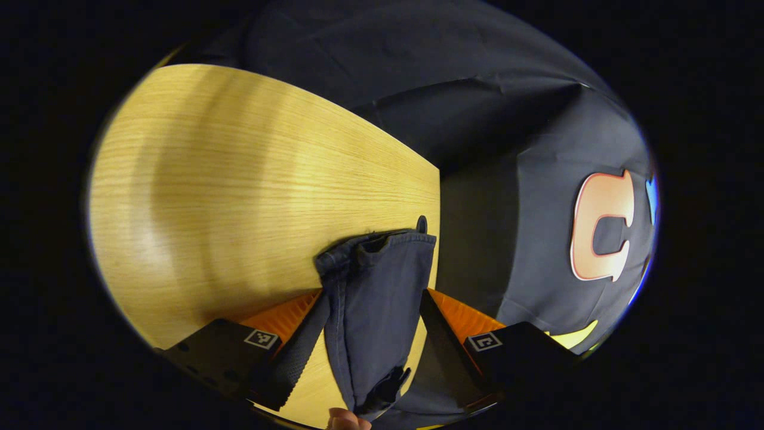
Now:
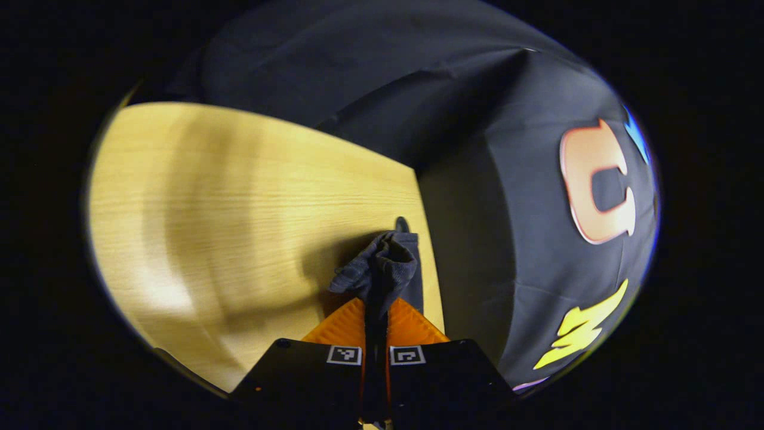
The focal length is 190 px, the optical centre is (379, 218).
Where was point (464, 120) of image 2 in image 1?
[501, 137]
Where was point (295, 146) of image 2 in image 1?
[347, 139]
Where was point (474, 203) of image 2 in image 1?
[488, 217]
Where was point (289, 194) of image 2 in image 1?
[336, 189]
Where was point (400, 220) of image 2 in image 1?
[421, 219]
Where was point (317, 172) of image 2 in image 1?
[362, 168]
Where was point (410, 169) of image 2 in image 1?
[437, 170]
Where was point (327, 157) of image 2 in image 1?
[373, 154]
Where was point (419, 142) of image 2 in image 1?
[452, 147]
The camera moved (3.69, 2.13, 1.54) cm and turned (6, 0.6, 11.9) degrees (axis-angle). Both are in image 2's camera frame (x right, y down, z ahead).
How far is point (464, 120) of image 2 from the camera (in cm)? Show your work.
Match in image 1: (501, 137)
Lens distortion: too large to triangulate
Estimated depth ≈ 32.7 cm
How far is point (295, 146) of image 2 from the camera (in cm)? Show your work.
Match in image 1: (347, 139)
Lens distortion: too large to triangulate
Estimated depth ≈ 17.4 cm
